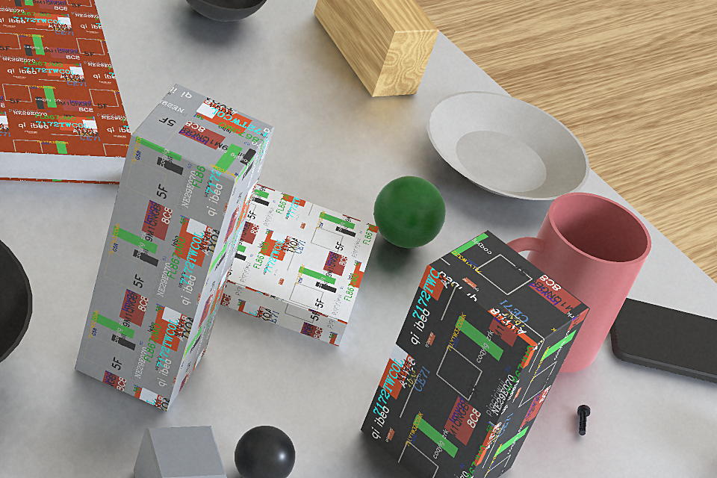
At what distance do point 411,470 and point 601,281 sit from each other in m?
0.200

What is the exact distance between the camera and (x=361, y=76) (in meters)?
1.501

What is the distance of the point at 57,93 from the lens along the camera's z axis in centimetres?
132.1

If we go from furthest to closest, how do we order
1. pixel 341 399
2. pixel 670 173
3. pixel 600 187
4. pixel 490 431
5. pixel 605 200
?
pixel 670 173, pixel 600 187, pixel 605 200, pixel 341 399, pixel 490 431

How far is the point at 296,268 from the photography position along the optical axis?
1.249m

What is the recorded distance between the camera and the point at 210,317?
45.05 inches

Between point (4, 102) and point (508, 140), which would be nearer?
point (4, 102)

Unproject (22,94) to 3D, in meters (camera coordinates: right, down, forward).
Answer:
(-0.260, -0.112, 1.308)

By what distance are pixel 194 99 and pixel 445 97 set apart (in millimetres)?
456

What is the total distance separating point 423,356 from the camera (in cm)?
110.9

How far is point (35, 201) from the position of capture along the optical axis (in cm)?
126.2

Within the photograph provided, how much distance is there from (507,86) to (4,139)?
70.38 inches

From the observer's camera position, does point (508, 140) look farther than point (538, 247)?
Yes

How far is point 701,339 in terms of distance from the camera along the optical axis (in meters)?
1.345

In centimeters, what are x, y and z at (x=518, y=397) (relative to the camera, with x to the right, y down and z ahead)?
(10.3, 10.2, 109.1)

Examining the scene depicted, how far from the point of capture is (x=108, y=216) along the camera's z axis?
127.2 centimetres

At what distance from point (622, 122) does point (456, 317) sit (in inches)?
77.06
